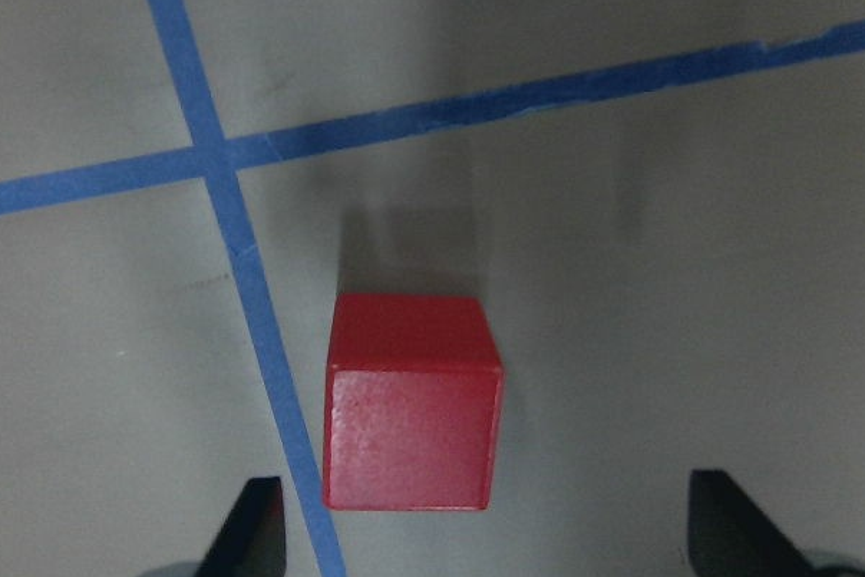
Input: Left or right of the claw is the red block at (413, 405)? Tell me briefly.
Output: Compared with the jaws, the red block at (413, 405) is off to the left.
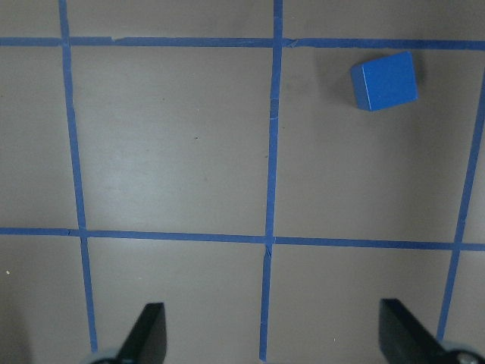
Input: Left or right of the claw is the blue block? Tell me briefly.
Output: Compared with the jaws, the blue block is off to the right.
